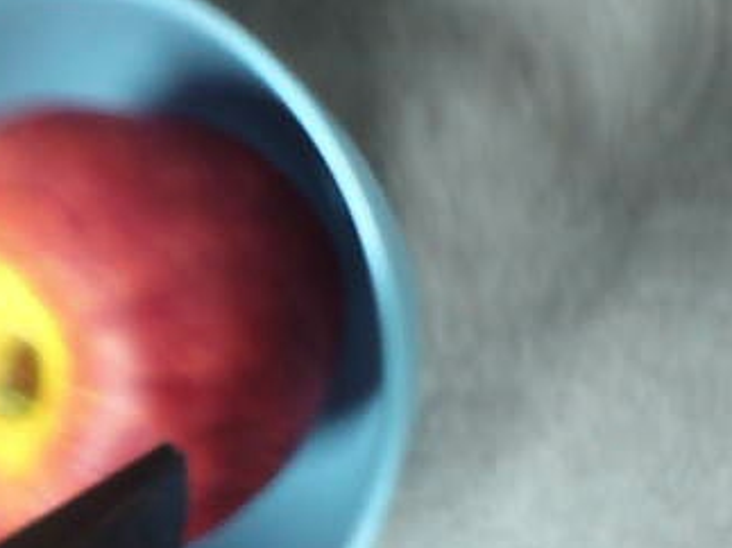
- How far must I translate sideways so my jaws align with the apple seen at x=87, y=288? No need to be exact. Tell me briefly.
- About 2 inches to the left, I think.
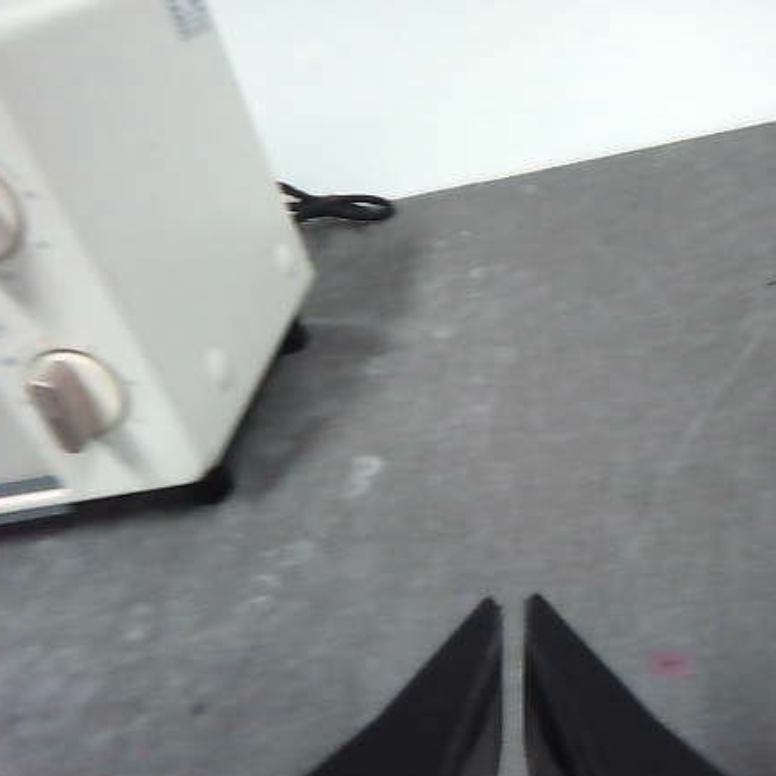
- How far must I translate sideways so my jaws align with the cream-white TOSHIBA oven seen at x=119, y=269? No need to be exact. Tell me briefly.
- About 6 inches to the left, I think.
